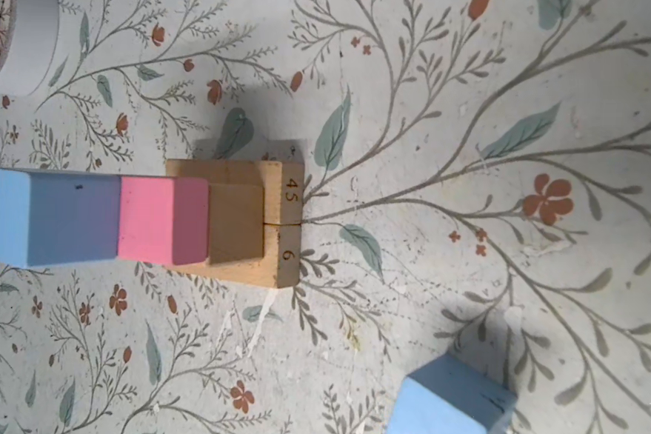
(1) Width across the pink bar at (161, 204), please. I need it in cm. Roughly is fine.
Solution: approx. 3cm
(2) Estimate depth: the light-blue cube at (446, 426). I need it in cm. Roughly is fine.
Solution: approx. 15cm
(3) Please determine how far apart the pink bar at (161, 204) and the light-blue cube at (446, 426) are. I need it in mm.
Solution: approx. 116mm
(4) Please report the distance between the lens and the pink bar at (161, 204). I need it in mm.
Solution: approx. 171mm
